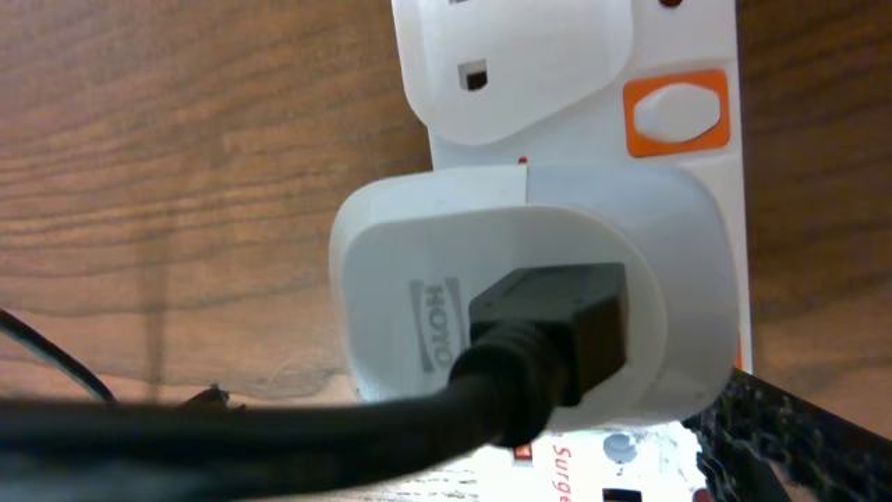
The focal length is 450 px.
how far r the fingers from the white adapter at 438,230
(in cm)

about 4.3 cm

